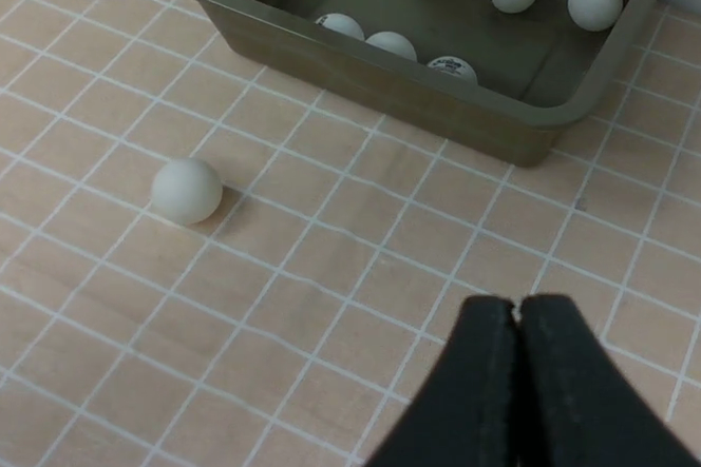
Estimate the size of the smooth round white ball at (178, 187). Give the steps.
Physical size ~ 4.1 cm
Endpoints: (154, 178), (219, 204)
Size in the image = sqrt((219 - 154)**2 + (204 - 178)**2) = 70 px
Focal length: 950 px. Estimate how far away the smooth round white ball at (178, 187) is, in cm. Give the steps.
Distance from the camera = focal length * physical size / size in the image = 950 * 4.1 / 70 = 55.6 cm
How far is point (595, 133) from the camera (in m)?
0.654
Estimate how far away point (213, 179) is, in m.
0.588
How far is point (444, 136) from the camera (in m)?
0.644
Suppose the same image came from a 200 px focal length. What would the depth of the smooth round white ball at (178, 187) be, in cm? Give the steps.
Distance from the camera = focal length * physical size / size in the image = 200 * 4.1 / 70 = 11.7 cm
